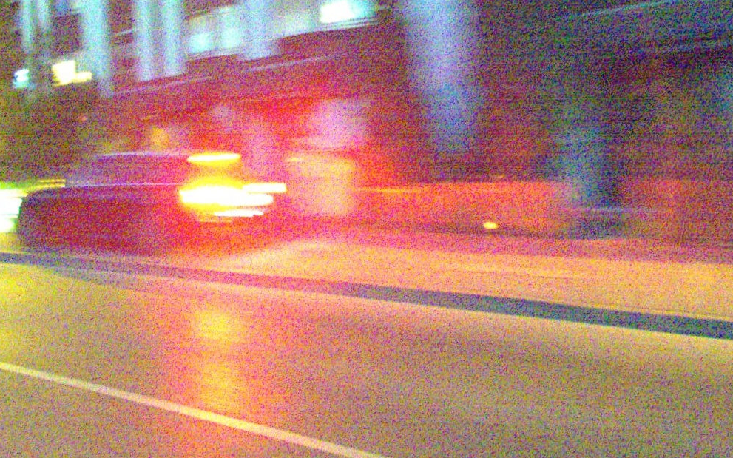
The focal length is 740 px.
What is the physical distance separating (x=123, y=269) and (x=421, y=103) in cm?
481

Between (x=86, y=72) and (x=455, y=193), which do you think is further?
(x=86, y=72)

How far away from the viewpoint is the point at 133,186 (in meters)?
10.2

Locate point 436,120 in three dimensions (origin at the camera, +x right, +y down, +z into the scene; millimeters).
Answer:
(991, -1523, 10836)

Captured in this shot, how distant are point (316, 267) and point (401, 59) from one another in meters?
3.38

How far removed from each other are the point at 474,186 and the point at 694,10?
412cm

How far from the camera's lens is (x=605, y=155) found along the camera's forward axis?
41.3 ft

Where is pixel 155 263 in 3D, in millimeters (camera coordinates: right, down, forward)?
(-2808, 454, 9632)

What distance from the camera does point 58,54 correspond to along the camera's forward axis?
25.9m

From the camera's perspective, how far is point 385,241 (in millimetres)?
11015

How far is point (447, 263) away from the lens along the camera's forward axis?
29.4 ft

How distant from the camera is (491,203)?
1099 centimetres

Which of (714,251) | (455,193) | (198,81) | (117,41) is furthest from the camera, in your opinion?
(117,41)

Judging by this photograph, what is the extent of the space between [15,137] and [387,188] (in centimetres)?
1404

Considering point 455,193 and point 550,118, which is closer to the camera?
point 550,118

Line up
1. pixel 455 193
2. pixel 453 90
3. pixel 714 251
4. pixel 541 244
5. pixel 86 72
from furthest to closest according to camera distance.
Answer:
pixel 86 72 > pixel 453 90 > pixel 455 193 > pixel 541 244 > pixel 714 251

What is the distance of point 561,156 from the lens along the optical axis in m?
10.3

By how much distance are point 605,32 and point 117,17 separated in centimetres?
1527

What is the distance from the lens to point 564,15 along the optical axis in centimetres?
932

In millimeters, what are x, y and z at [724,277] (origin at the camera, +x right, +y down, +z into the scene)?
(3429, 422, 7800)

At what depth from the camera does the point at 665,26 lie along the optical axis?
410 inches

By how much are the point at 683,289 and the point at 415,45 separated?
199 inches

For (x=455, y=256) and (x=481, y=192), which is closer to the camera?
(x=455, y=256)
